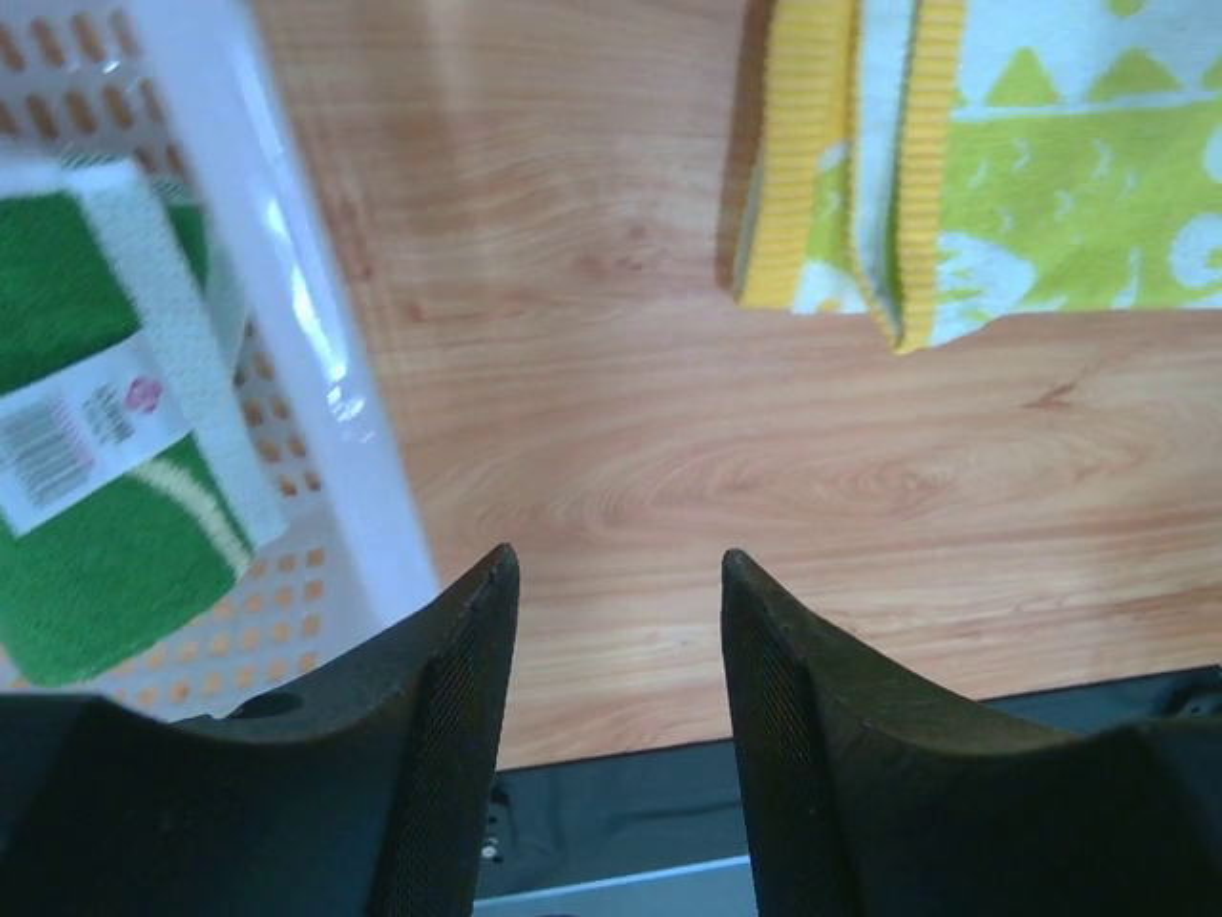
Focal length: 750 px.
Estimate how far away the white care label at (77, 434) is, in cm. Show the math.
Real span ≈ 2.9 cm
Endpoints: (49, 377), (103, 486)
Span in pixels = √((103 − 49)² + (486 − 377)²) = 122 px
Distance = focal length × real span / span in pixels = 750 × 2.9 / 122 = 17.8 cm
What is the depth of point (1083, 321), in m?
0.293
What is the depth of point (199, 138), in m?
0.205
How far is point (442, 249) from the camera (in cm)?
23.6
